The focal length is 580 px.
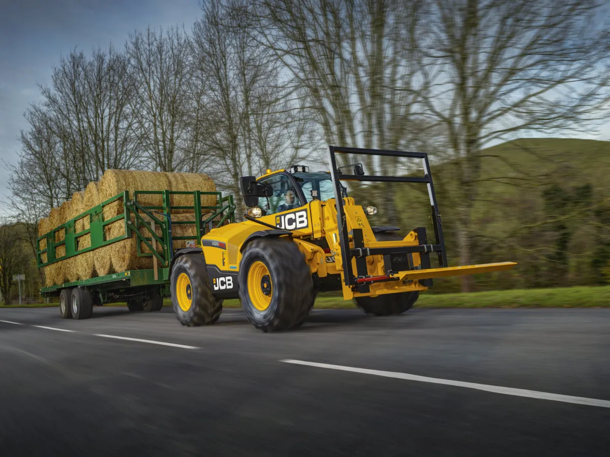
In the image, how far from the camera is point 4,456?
3.14 meters

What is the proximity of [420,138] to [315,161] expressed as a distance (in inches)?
134

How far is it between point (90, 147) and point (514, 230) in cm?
2515

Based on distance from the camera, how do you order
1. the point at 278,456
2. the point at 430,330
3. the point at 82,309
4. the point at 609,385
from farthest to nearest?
the point at 82,309, the point at 430,330, the point at 609,385, the point at 278,456

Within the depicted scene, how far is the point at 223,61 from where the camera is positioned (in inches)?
917

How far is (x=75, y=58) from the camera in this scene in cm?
3188

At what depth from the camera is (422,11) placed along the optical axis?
13883 mm

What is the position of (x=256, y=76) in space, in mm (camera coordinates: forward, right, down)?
(18734, -1563, -4936)

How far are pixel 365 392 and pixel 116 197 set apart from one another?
31.3ft

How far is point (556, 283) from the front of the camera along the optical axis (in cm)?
1361

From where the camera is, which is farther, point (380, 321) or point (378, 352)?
point (380, 321)

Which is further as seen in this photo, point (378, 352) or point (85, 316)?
point (85, 316)

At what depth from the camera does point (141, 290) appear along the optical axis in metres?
14.8

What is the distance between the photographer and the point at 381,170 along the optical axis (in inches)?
601

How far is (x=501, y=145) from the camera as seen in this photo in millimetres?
13742

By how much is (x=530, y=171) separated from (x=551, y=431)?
38.8ft

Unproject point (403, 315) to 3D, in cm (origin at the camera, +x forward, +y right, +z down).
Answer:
(924, 158, 140)

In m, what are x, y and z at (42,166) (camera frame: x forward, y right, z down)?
(33.97, -15.49, -3.67)

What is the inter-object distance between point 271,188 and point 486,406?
574cm

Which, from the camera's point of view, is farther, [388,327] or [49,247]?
[49,247]

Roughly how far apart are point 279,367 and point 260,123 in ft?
49.7

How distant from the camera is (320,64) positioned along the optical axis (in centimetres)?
1563

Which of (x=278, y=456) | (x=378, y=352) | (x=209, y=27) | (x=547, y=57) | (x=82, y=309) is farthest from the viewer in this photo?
(x=209, y=27)
